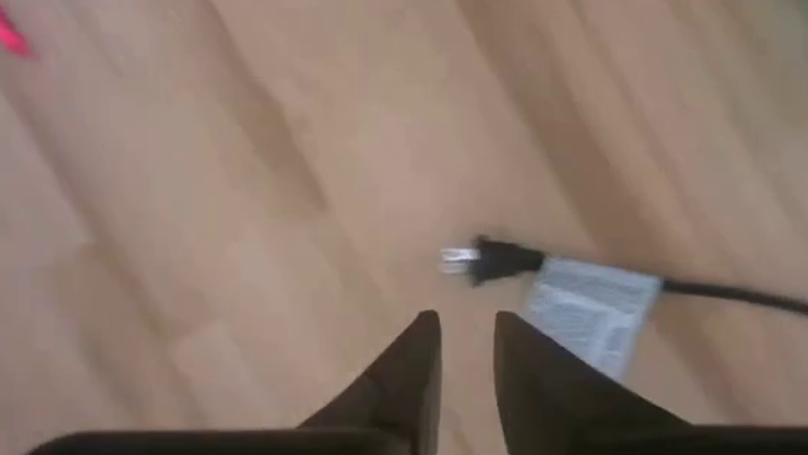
Is the robot's tool lined up with the white card seen at (591, 318), allowing 2 inches of error?
no
Suppose you drive the end effector forward by 3.6 inches. Would you still come up short of the white card seen at (591, 318)?
yes
